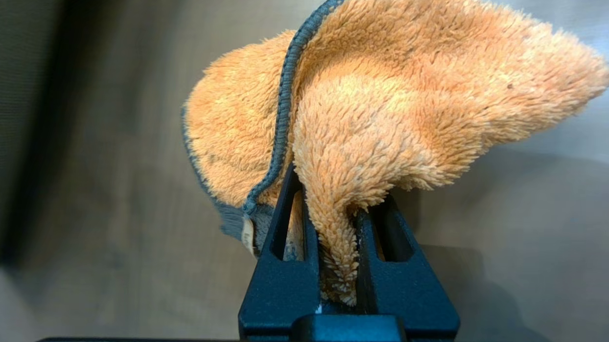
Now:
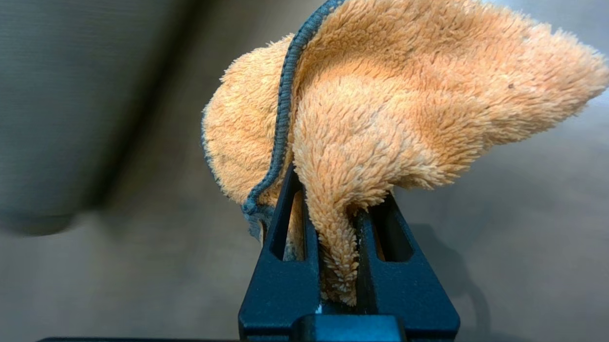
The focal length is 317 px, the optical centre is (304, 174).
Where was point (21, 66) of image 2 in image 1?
out of view
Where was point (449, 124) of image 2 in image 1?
moved
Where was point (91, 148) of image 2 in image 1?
out of view
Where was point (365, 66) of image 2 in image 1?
moved
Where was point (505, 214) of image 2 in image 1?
[585, 254]
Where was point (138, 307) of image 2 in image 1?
out of view
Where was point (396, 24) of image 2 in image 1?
moved
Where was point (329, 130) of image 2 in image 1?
moved
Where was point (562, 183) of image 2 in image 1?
out of view
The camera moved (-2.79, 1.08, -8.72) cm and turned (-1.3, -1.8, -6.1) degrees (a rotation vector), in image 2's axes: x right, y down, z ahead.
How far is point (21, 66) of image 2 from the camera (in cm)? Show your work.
Same point in image 1: out of view, so can't triangulate
Depth by eye ≈ 19.7 cm
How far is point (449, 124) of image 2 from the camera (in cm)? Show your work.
Same point in image 1: it moved, so can't triangulate
Depth by eye ≈ 8.5 cm
